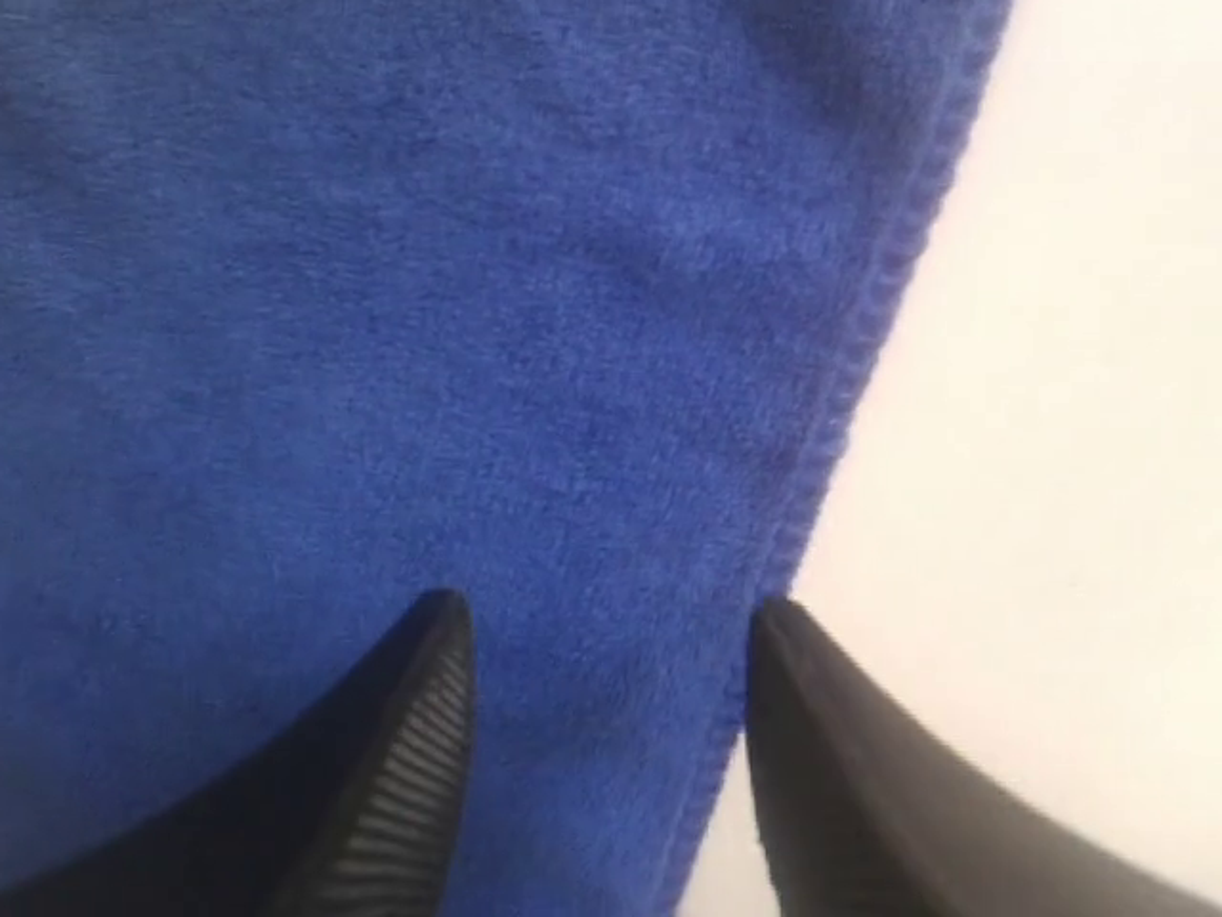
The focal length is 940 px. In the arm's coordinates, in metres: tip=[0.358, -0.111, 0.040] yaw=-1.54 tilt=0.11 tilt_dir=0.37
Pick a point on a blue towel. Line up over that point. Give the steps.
Blue towel: pixel (482, 297)
Spot straight below the gripper: (610, 559)
Offset right in the picture ≈ -0.021 m
Offset up in the picture ≈ 0.043 m
Picture right, in the arm's axes = (cos(yaw), sin(yaw)) = (cos(-1.54), sin(-1.54)) = (0.031, -1.000)
Picture up, in the arm's axes = (-sin(yaw), cos(yaw)) = (1.000, 0.031)
Move = offset right × picture right + offset up × picture up = -0.021 × (0.031, -1.000) + 0.043 × (1.000, 0.031) = (0.042, 0.022) m
New position = tip + move = (0.358, -0.111) + (0.042, 0.022) = (0.400, -0.089) m
Length of the move = √(0.042² + 0.022²) = 0.047 m
Lined up before moving (within 0.02 m)? 0.047 ≥ 0.02, so no
